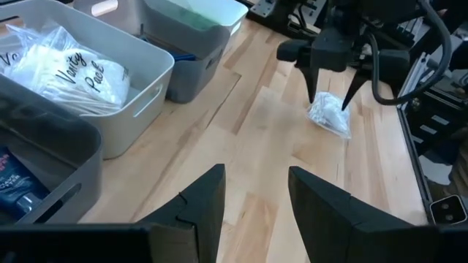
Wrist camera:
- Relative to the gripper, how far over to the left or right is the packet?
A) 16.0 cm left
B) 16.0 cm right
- B
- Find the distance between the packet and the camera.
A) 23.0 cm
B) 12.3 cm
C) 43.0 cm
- C
